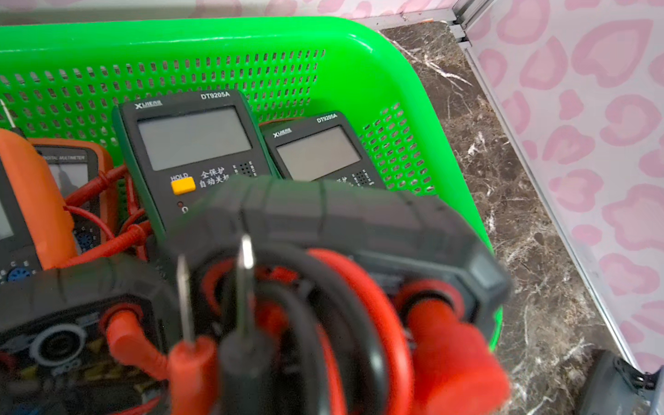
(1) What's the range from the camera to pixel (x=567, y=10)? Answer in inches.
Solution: 17.4 inches.
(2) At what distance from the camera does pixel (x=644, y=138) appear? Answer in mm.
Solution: 422 millimetres.
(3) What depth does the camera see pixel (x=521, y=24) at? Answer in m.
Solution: 0.487 metres.
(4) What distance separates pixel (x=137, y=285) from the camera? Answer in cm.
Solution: 9.8 centimetres.
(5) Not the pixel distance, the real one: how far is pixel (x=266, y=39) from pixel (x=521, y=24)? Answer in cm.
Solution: 44.4 centimetres.
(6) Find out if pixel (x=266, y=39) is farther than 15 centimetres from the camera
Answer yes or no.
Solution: Yes.
